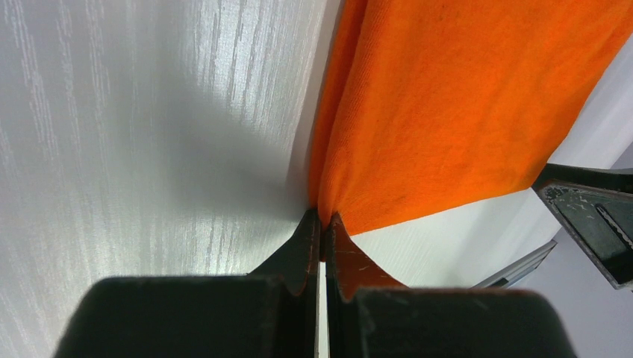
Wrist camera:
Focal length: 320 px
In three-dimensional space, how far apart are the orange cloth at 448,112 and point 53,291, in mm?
A string stretched from the orange cloth at 448,112 to point 53,291 would measure 168 mm.
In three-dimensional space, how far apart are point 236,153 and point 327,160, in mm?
A string stretched from point 236,153 to point 327,160 would measure 36 mm.
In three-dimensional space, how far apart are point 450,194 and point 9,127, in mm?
A string stretched from point 450,194 to point 9,127 would measure 202 mm.
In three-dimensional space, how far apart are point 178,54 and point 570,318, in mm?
A string stretched from point 178,54 to point 570,318 would measure 870 mm.
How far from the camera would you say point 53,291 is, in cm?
The distance from the camera to point 53,291 is 10.0 cm.
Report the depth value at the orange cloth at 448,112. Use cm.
The range from the camera to the orange cloth at 448,112 is 15.3 cm.
